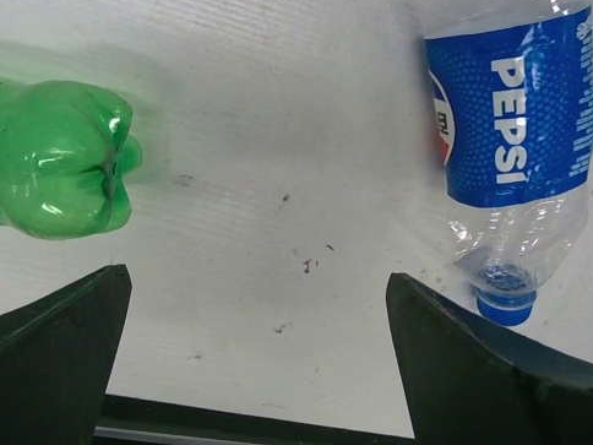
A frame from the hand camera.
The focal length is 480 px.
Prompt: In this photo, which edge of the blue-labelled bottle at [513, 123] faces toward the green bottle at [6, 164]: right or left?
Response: left

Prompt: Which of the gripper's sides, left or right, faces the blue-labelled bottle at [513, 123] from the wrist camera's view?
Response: right

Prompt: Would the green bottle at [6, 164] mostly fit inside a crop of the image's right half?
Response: no

